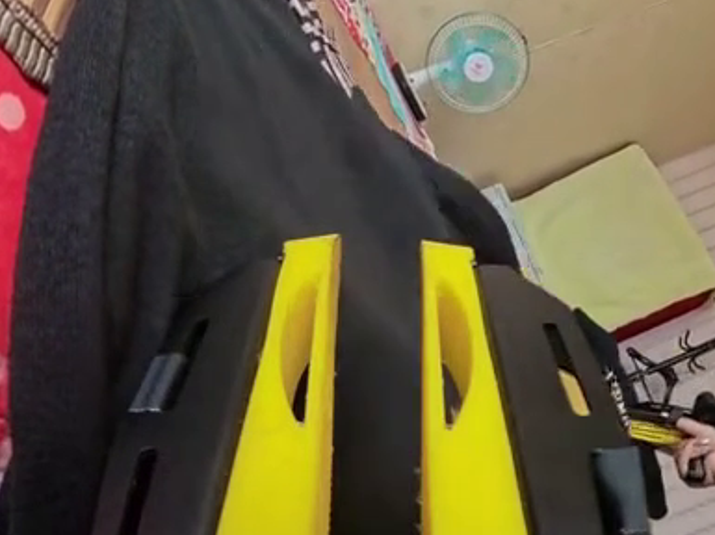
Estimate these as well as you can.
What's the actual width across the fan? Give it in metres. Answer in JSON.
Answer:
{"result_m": 0.40}
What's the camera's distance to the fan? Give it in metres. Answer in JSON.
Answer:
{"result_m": 2.04}
